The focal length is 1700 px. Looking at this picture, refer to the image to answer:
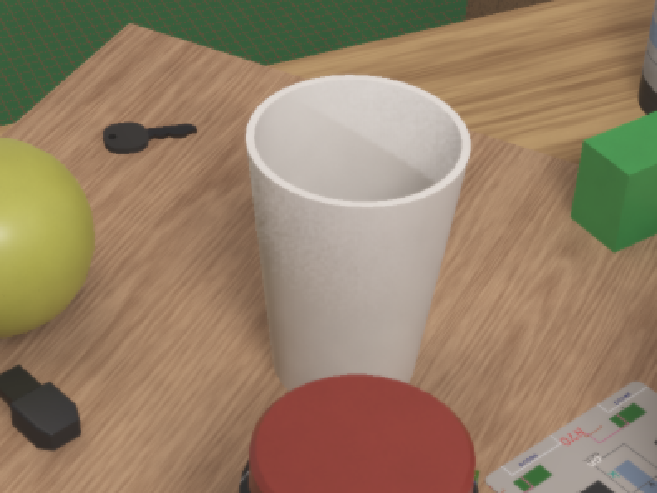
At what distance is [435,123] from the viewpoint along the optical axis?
0.630 m

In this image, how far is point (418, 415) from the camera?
51.4 centimetres

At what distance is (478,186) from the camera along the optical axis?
30.25 inches

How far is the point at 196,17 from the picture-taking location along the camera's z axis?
253.5cm

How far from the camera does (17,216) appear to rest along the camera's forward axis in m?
0.633

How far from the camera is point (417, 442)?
50.6cm

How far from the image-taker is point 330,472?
495 mm

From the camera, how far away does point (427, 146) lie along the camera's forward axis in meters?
0.637

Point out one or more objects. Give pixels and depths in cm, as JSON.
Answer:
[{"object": "card", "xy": [604, 473], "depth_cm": 63.4}, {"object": "key", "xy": [140, 136], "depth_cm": 78.2}]
